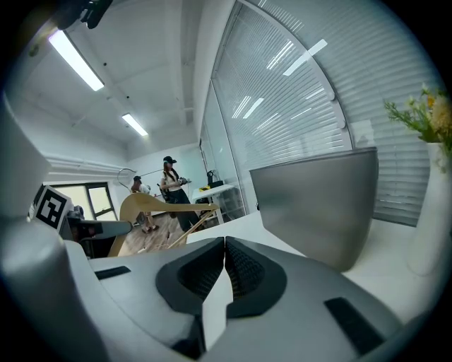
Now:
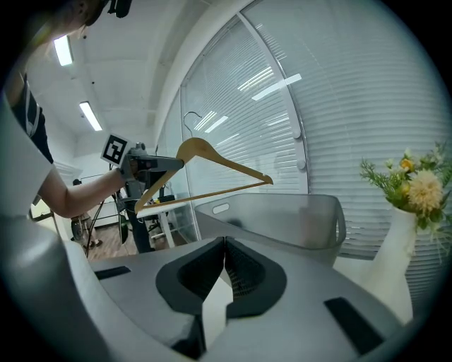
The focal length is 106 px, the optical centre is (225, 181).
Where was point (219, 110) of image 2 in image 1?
[253, 93]
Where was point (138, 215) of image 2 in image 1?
[191, 202]
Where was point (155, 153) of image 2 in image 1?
[198, 148]
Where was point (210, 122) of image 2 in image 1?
[247, 107]
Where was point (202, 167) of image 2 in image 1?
[247, 151]
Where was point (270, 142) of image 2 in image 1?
[310, 113]
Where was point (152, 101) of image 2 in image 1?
[187, 100]
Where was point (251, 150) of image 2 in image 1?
[294, 124]
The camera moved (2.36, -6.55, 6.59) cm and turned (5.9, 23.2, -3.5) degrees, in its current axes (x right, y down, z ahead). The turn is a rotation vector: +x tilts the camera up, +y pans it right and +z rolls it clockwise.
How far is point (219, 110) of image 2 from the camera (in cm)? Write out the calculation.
Same point in image 1: (253, 93)
Lens distortion: too large to triangulate
Depth ~ 63.3 cm
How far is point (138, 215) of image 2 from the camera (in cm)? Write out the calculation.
Same point in image 1: (191, 202)
Lens distortion: too large to triangulate
Depth ~ 97.2 cm
